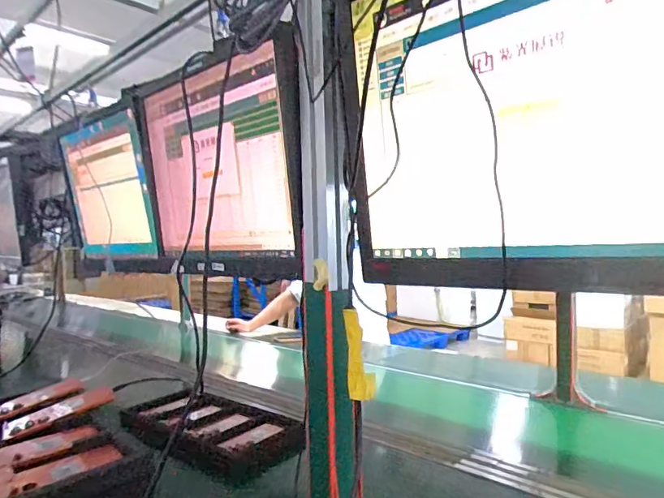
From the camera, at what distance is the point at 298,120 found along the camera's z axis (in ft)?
1.892

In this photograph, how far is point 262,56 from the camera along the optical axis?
0.582m

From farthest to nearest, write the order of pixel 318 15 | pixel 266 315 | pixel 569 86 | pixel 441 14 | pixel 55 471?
pixel 266 315, pixel 55 471, pixel 318 15, pixel 441 14, pixel 569 86

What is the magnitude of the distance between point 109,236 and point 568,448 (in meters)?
1.273

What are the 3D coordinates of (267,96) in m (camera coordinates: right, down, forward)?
(-0.085, -0.202, 0.620)

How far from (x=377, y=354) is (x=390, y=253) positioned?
1.718m

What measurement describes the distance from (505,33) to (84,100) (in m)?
2.130

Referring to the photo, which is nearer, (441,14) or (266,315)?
(441,14)

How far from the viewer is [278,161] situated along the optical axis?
60.0 cm

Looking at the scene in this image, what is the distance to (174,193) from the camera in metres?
0.788

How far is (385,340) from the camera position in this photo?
2.178 meters

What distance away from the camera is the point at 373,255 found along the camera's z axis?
0.513 m

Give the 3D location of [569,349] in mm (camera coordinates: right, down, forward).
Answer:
(607, 256, 1202)

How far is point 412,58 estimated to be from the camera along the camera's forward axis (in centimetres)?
45.2

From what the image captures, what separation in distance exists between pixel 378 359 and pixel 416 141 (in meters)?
1.798

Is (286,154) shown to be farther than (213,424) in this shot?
No

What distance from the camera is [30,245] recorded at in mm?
1464

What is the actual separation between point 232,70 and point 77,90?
175.6cm

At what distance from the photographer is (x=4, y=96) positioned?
231.0 cm

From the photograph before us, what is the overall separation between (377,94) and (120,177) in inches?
27.53

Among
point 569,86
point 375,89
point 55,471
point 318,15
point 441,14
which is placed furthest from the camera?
point 55,471

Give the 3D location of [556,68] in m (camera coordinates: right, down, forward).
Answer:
(0.176, -0.142, 0.369)
